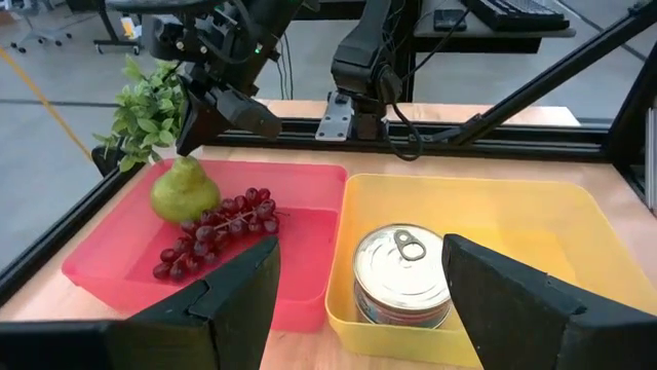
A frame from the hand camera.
Question: Turned upside down by a half turn, would the image show the pear seen at (183, 191) in its right half?
Answer: Yes.

Question: If this photo were flipped top-to-bottom, on which side would the pear seen at (183, 191) appear, right or left?
Answer: Left.

Question: By the rule that equal-sized things look smaller with distance, which of two equal-sized objects at these positions would seem smallest, the pear seen at (183, 191) or the tin can seen at (400, 284)?
Answer: The pear.

